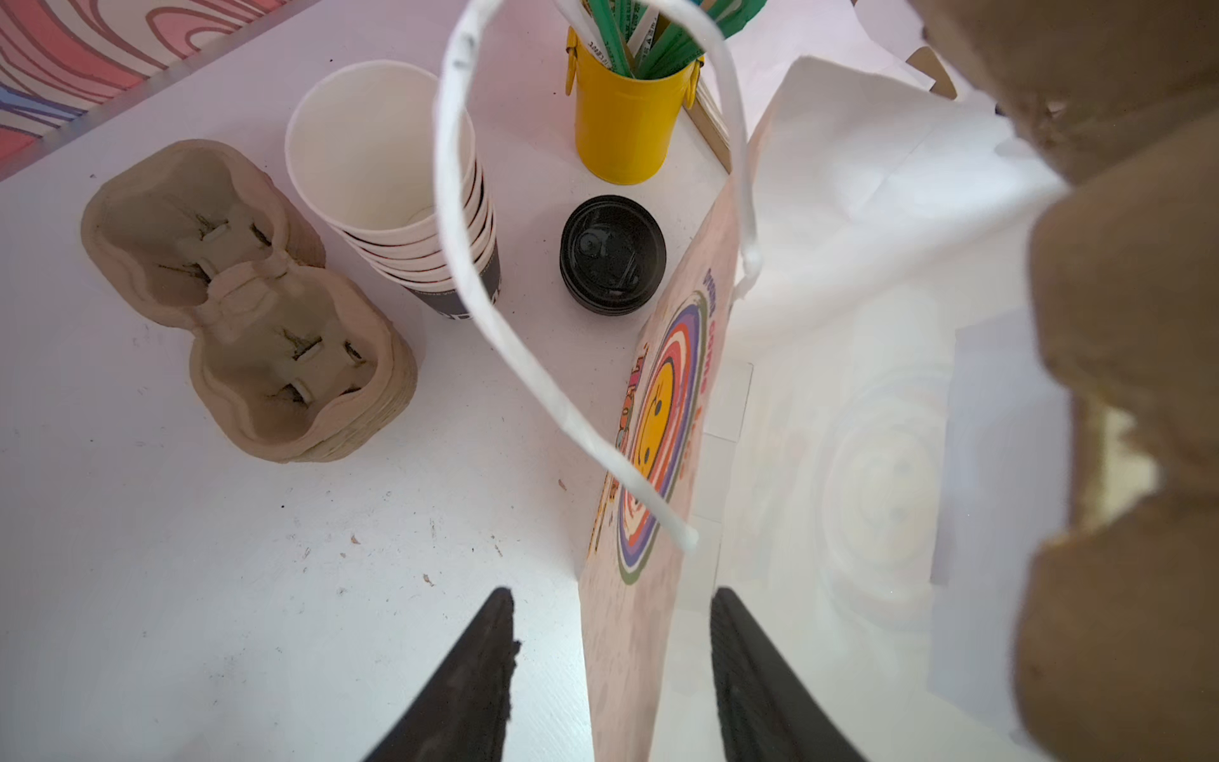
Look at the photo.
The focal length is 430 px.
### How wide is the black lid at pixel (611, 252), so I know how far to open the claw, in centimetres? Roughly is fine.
That'd be about 9 centimetres.

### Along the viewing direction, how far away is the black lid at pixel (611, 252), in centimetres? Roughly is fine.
The camera is 37 centimetres from the black lid at pixel (611, 252).

